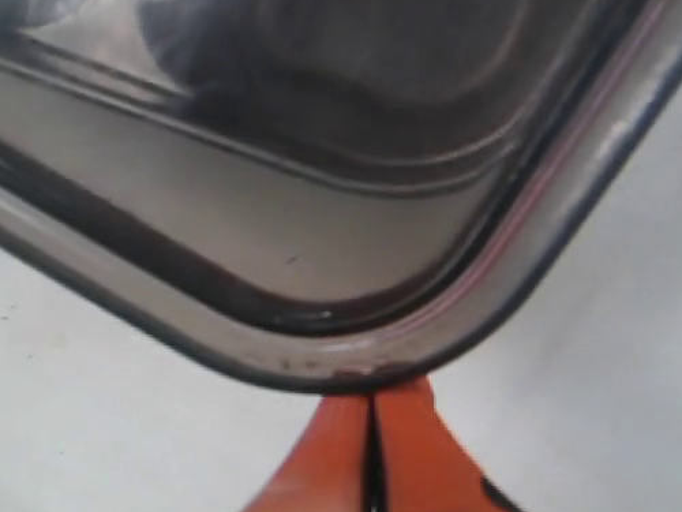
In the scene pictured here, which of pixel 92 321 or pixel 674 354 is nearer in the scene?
pixel 674 354

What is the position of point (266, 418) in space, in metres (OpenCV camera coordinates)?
(-0.022, 0.048, 0.204)

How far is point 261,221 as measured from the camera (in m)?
0.189

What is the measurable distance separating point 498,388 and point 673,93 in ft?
0.289

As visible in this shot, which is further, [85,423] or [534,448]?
[85,423]

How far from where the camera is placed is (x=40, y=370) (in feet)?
0.714

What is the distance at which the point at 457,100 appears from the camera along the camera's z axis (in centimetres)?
17.1

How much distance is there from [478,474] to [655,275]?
0.361 feet

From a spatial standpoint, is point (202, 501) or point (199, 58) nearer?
point (199, 58)

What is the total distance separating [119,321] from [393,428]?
0.446 feet

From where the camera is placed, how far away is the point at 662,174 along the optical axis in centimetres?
16.3

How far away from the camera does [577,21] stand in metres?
0.161

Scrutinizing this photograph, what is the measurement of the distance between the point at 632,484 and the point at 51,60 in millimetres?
199

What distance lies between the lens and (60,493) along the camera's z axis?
0.747ft

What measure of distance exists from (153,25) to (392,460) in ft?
0.469

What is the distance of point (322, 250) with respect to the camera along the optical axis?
0.187m

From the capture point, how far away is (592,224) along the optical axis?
0.169 meters

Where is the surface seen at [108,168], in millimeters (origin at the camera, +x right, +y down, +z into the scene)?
(-66, -25, 194)

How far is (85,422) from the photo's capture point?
219mm

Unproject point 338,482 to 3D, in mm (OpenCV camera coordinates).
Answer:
(0, 27, 81)

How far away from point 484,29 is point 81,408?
0.543ft
